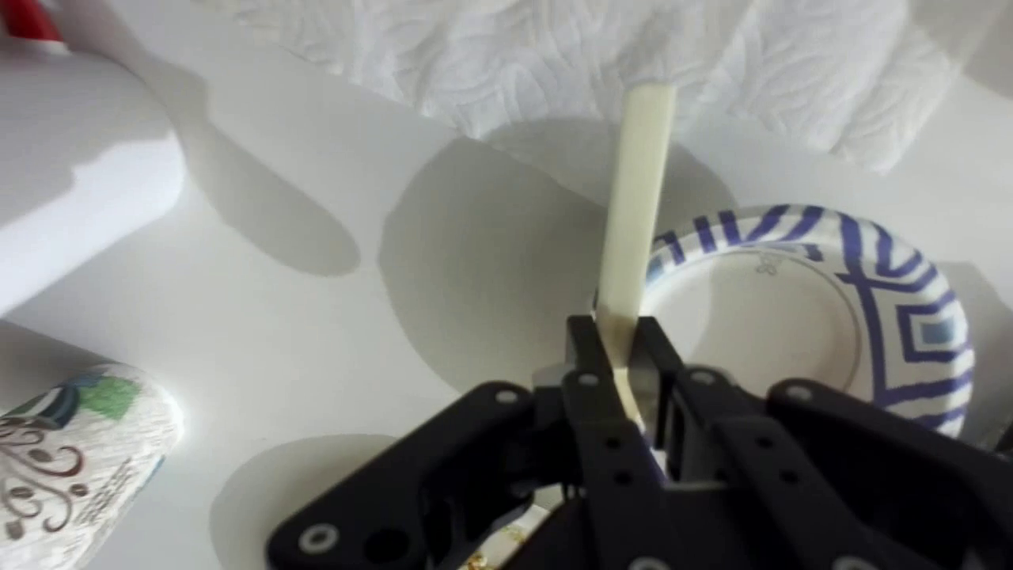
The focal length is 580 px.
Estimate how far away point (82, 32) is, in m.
0.228
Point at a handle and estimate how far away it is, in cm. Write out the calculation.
Location: (638, 191)
Opposite edges: (602, 252), (649, 256)
Size in pixels = √((649 − 602)² + (256 − 252)²) = 47 px
Actual size ≈ 1.2 cm
Depth = focal length × actual size ÷ size in pixels = 580 × 1.2 ÷ 47 = 14.8 cm
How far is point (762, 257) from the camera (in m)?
0.233
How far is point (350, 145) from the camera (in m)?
0.235
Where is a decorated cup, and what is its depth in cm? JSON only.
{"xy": [78, 466], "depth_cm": 25.1}
